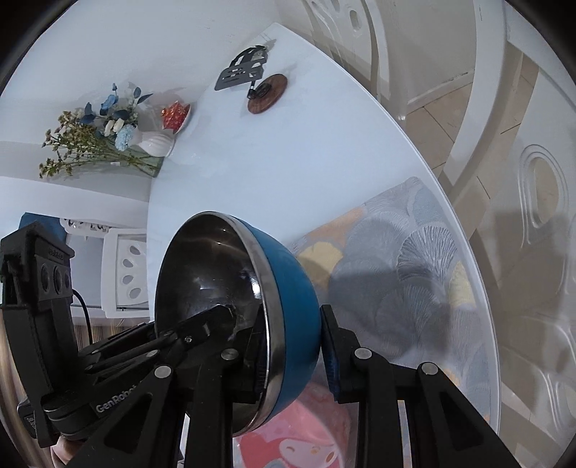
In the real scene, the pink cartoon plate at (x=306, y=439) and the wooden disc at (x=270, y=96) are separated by 47.3 centimetres, point to point.
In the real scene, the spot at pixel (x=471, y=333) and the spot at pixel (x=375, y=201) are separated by 13.0 centimetres, point to point.
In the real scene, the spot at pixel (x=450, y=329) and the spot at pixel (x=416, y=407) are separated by 9.5 centimetres, point to point.
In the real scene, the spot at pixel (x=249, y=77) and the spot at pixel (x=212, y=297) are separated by 30.4 centimetres, point to point.
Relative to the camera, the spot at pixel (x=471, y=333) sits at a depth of 10.5 centimetres.
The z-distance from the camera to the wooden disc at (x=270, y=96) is 29.3 centimetres.
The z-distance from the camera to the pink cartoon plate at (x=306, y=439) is 17.4 centimetres.
